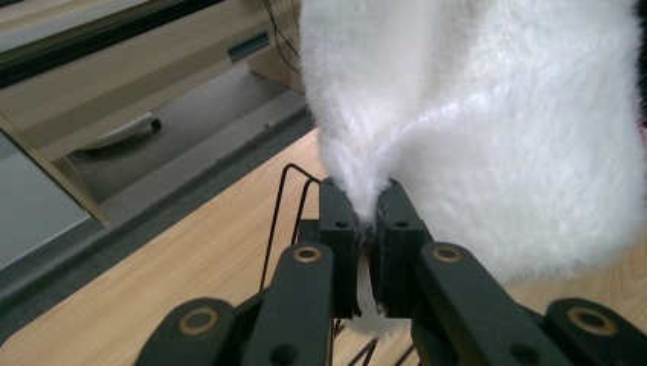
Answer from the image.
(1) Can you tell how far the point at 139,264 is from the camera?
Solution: I'd say 43.2 centimetres.
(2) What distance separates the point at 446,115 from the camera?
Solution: The camera is 10.5 centimetres from the point at 446,115.
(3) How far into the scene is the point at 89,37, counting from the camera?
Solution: That's 78.1 centimetres.
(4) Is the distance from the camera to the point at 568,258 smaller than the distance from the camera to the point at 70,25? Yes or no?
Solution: yes
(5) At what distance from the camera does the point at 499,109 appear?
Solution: About 10.3 centimetres from the camera.
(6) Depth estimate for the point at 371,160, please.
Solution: Somewhere near 10.3 centimetres.
